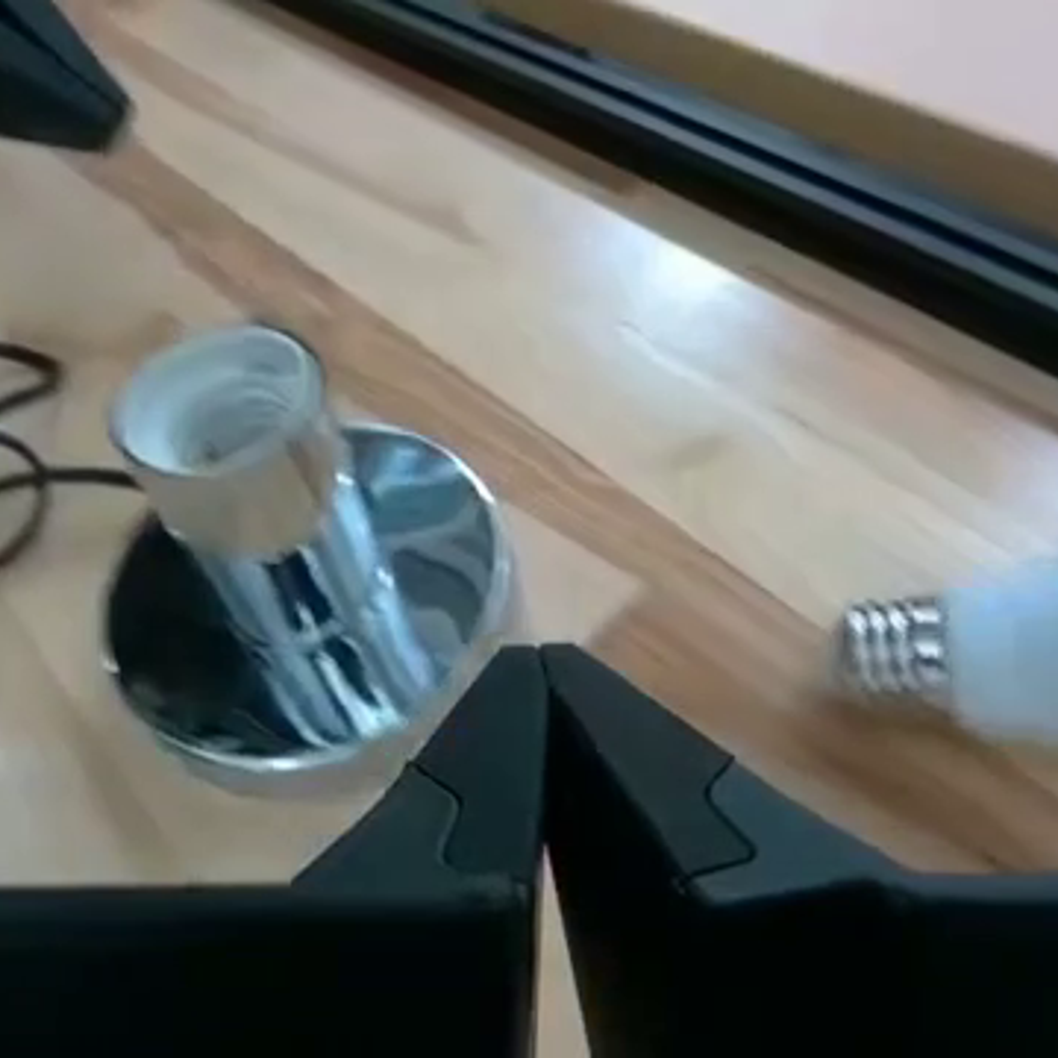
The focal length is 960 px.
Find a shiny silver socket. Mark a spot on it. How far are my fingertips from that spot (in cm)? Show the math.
Where the fingertips would meet: at (569, 690), depth ≈ 10.9 cm
Shiny silver socket: at (333, 524), depth ≈ 19.4 cm
Forward = object depth - fingertip depth = 19.4 - 10.9 = 8.5 cm
Right of the fingertips ≈ -3.9 cm
Down from the fingertips ≈ -1.9 cm
Distance = √(forward² + right² + down²) = √(8.5² + (-3.9)² + (-1.9)²) = 9.5 cm
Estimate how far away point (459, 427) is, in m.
0.27
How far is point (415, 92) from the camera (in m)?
0.38
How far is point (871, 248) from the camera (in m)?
0.28
